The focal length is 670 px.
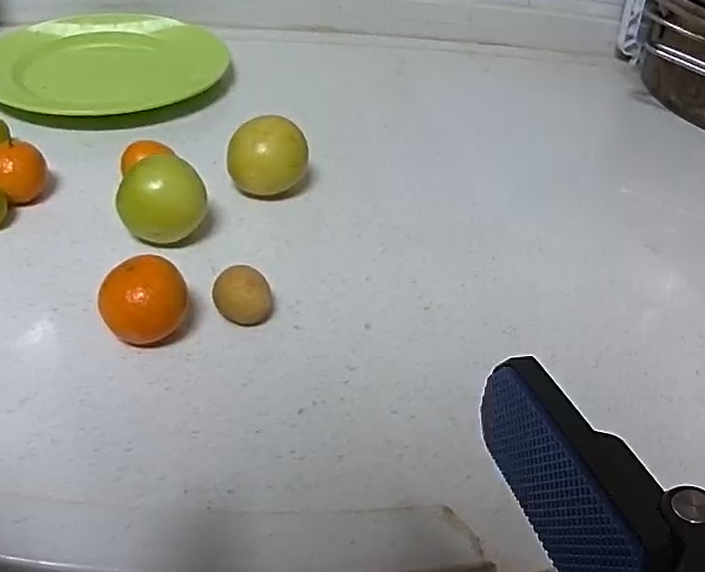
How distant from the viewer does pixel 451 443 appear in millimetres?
293

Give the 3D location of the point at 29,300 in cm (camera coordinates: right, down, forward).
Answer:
(-16.3, 1.1, 31.5)

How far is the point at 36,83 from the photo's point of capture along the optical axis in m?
0.49

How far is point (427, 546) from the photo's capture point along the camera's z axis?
252mm

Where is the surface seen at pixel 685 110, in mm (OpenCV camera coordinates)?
(353, -160, 617)

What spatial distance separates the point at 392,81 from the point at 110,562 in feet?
1.58

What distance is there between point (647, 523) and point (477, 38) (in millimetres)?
697

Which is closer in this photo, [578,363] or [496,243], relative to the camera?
[578,363]

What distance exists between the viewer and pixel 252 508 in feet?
0.83

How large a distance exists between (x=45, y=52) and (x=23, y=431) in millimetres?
417

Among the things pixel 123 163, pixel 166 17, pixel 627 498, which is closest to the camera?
pixel 627 498

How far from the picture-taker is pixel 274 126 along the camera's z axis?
0.40 meters

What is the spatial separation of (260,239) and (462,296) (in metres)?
0.12

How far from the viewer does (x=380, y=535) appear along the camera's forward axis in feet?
0.83

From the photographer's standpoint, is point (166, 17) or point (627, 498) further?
point (166, 17)

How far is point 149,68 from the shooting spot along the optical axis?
0.54 m

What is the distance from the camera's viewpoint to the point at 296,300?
351mm

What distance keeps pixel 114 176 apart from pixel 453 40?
439 millimetres

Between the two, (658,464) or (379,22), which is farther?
(379,22)

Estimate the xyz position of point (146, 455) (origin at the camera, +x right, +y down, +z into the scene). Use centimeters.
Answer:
(-8.2, 7.2, 26.2)

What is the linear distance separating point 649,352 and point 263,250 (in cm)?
23.0

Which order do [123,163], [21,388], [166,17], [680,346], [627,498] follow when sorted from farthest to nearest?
[166,17] > [123,163] > [680,346] > [21,388] > [627,498]

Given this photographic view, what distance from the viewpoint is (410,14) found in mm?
672
